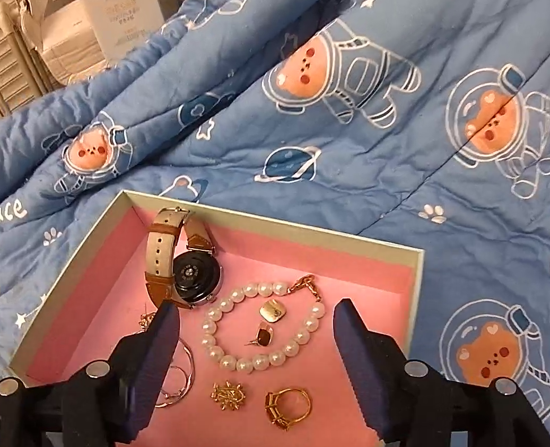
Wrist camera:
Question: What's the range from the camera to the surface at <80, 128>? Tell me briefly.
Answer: The range from the camera to the surface at <80, 128> is 26 cm.

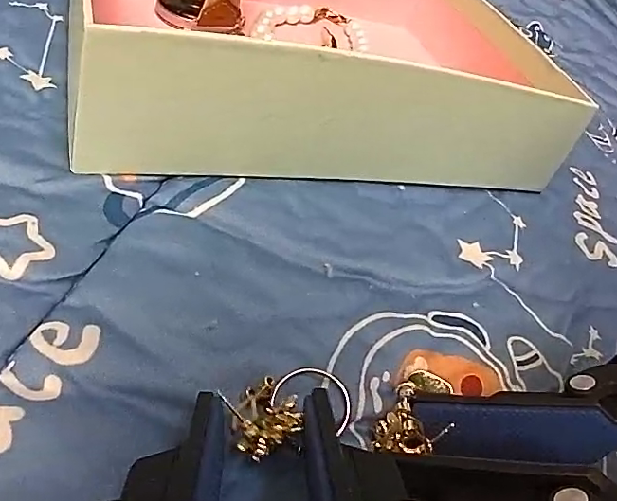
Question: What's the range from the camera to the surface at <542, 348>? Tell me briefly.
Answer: The range from the camera to the surface at <542, 348> is 18 cm.

